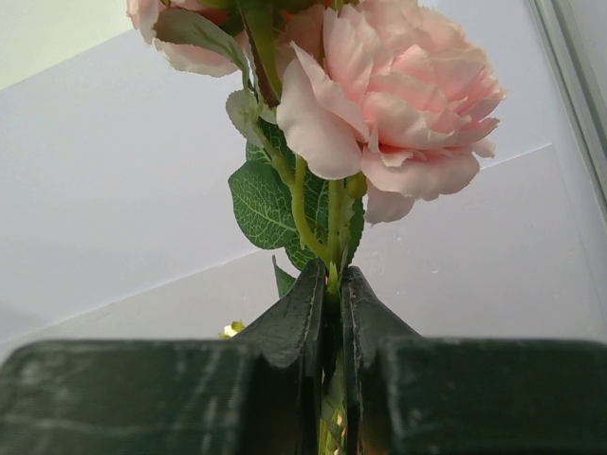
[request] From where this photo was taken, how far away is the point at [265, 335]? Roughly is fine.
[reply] Approximately 85 millimeters
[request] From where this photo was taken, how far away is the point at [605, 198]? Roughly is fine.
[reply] Approximately 481 millimeters
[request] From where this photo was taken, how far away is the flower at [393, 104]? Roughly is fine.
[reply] Approximately 92 millimeters
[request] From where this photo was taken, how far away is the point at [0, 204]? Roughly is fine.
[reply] Approximately 656 millimeters
